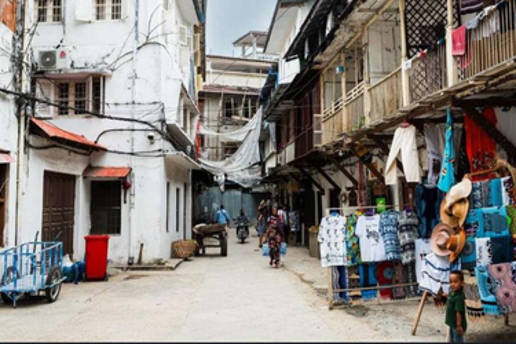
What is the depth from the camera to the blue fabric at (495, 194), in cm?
744.5
